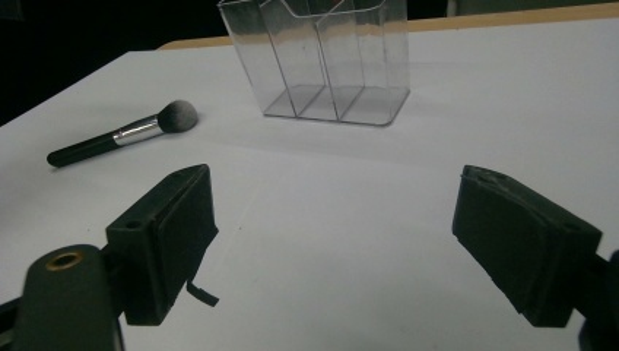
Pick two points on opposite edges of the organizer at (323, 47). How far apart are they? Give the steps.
Real size ~ 13.3 cm
Edge pixels: (241, 62), (408, 62)
Size in pixels = 408 - 241 = 167 px
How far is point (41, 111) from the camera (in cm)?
48.3
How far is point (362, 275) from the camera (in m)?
0.16
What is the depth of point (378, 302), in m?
0.15
